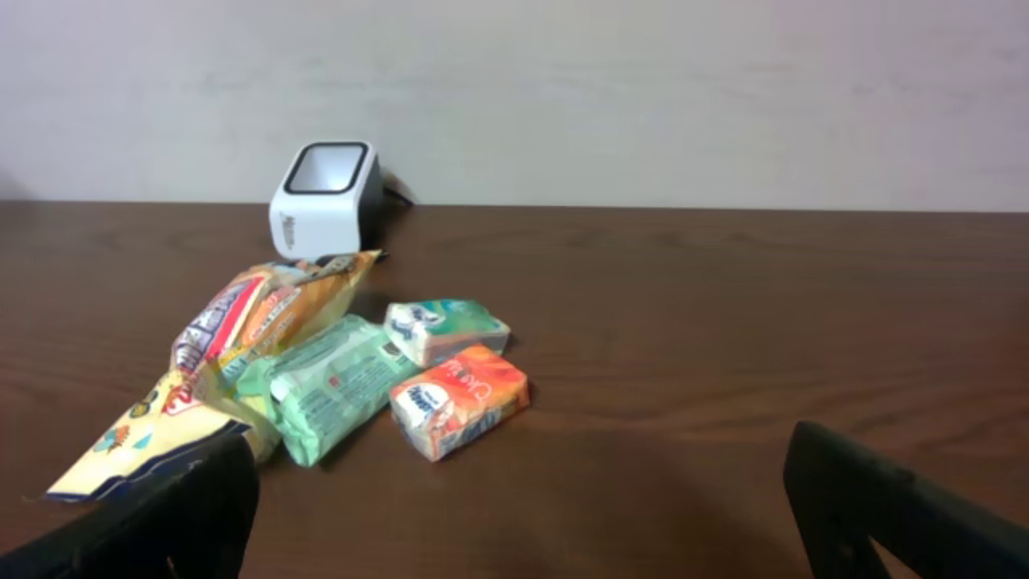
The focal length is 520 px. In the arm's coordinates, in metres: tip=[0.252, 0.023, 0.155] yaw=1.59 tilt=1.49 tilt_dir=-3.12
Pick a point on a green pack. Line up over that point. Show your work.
Green pack: pixel (330, 383)
Spot straight below the gripper: below the image
Offset right in the image ~ -0.112 m
Offset up in the image ~ 0.173 m
Image right, in the arm's axes = (cos(yaw), sin(yaw)) = (cos(1.59), sin(1.59)) = (-0.019, 1.000)
Image up, in the arm's axes = (-sin(yaw), cos(yaw)) = (-1.000, -0.019)
Move = offset right * image right + offset up * image up = -0.112 * (-0.019, 1.000) + 0.173 * (-1.000, -0.019) = (-0.171, -0.115) m
Goal = tip + move = (0.252, 0.023) + (-0.171, -0.115) = (0.081, -0.092) m
Length of the move = sqrt((-0.171)**2 + (-0.115)**2) = 0.206 m
Lined up to begin with (within 0.02 m)? 0.206 >= 0.02, so no
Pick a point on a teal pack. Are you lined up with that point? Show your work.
Teal pack: pixel (446, 327)
Spot straight below the gripper: below the image
Offset right in the image ~ -0.048 m
Offset up in the image ~ 0.217 m
Image right, in the arm's axes = (cos(yaw), sin(yaw)) = (cos(1.59), sin(1.59)) = (-0.019, 1.000)
Image up, in the arm's axes = (-sin(yaw), cos(yaw)) = (-1.000, -0.019)
Move = offset right * image right + offset up * image up = -0.048 * (-0.019, 1.000) + 0.217 * (-1.000, -0.019) = (-0.216, -0.052) m
Goal = tip + move = (0.252, 0.023) + (-0.216, -0.052) = (0.036, -0.029) m
Length of the move = sqrt((-0.216)**2 + (-0.052)**2) = 0.222 m
Lined up (within 0.02 m)? 0.222 >= 0.02, so no
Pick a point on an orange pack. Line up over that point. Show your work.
Orange pack: pixel (462, 399)
Spot straight below the gripper: below the image
Offset right in the image ~ -0.033 m
Offset up in the image ~ 0.163 m
Image right, in the arm's axes = (cos(yaw), sin(yaw)) = (cos(1.59), sin(1.59)) = (-0.019, 1.000)
Image up, in the arm's axes = (-sin(yaw), cos(yaw)) = (-1.000, -0.019)
Move = offset right * image right + offset up * image up = -0.033 * (-0.019, 1.000) + 0.163 * (-1.000, -0.019) = (-0.162, -0.036) m
Goal = tip + move = (0.252, 0.023) + (-0.162, -0.036) = (0.090, -0.013) m
Length of the move = sqrt((-0.162)**2 + (-0.036)**2) = 0.166 m
Lined up to begin with (within 0.02 m)? 0.166 >= 0.02, so no
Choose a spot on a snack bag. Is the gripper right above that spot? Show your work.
Snack bag: pixel (225, 348)
Spot straight below the gripper: below the image
Offset right in the image ~ -0.174 m
Offset up in the image ~ 0.184 m
Image right, in the arm's axes = (cos(yaw), sin(yaw)) = (cos(1.59), sin(1.59)) = (-0.019, 1.000)
Image up, in the arm's axes = (-sin(yaw), cos(yaw)) = (-1.000, -0.019)
Move = offset right * image right + offset up * image up = -0.174 * (-0.019, 1.000) + 0.184 * (-1.000, -0.019) = (-0.181, -0.177) m
Goal = tip + move = (0.252, 0.023) + (-0.181, -0.177) = (0.071, -0.154) m
Length of the move = sqrt((-0.181)**2 + (-0.177)**2) = 0.253 m
Lined up (within 0.02 m)? 0.253 >= 0.02, so no
